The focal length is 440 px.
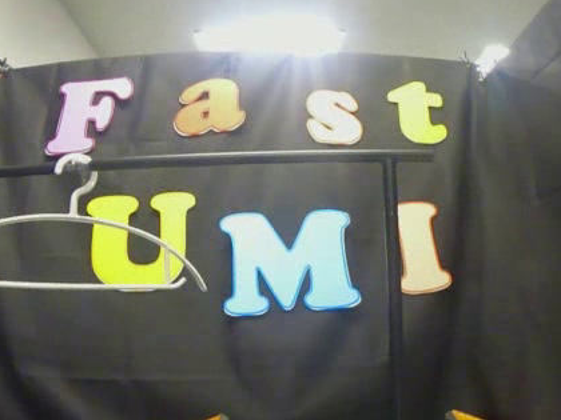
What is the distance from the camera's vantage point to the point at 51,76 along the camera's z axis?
1427 mm

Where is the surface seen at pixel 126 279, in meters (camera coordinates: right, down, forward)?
(-0.448, 0.219, 1.160)

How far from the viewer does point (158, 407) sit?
982mm

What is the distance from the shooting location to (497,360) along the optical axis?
3.275 feet

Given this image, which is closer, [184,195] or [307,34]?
[184,195]

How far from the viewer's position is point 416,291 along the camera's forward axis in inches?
46.31

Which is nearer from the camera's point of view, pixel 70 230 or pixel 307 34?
pixel 70 230

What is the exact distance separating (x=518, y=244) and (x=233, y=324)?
81.8 cm

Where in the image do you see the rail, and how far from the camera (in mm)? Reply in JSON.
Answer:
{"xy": [151, 162], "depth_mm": 528}

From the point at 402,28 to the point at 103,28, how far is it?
2.273 m

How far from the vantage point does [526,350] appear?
88.7 cm

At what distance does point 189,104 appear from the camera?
144.3 centimetres

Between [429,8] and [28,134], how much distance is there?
8.564ft

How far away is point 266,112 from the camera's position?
1.437m

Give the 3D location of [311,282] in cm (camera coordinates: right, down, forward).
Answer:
(8.5, 22.9, 117.8)

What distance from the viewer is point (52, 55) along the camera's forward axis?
7.893 feet

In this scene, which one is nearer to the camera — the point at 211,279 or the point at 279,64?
the point at 211,279

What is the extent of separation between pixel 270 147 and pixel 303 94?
0.280 m
